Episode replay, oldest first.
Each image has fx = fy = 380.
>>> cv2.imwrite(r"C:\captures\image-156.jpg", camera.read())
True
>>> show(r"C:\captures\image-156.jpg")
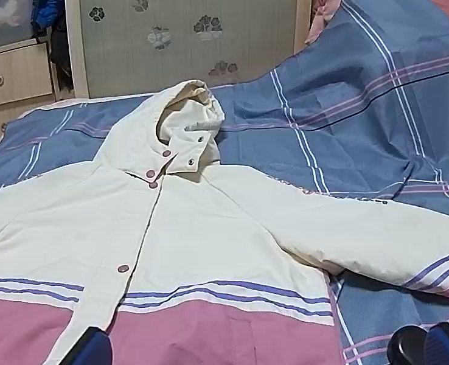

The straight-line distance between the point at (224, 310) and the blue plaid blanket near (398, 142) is 605 millimeters.
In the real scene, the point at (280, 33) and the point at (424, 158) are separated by 718 millimeters, point to point.
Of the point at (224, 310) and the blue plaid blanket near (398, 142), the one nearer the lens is the point at (224, 310).
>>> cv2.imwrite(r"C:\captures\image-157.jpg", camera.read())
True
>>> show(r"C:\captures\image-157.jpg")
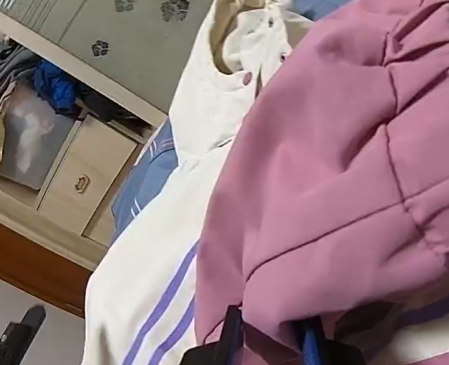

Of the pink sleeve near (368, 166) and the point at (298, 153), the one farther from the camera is the point at (298, 153).
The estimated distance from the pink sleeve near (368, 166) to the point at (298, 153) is 26 millimeters.
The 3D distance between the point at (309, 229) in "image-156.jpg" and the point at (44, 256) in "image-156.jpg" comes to 363 millimeters.
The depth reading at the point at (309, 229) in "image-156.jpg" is 479 millimeters.
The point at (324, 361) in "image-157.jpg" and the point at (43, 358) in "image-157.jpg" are 2119 millimeters apart.
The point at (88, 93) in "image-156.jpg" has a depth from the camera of 1221 millimeters.
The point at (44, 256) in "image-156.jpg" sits 466 millimeters from the camera.
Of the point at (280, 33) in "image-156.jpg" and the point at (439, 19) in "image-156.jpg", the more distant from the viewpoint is the point at (280, 33) in "image-156.jpg".
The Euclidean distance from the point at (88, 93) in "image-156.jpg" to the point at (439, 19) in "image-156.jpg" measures 1097 millimeters.
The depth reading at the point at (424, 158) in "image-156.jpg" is 745 millimeters.
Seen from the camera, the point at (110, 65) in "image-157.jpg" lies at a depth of 995 millimeters.
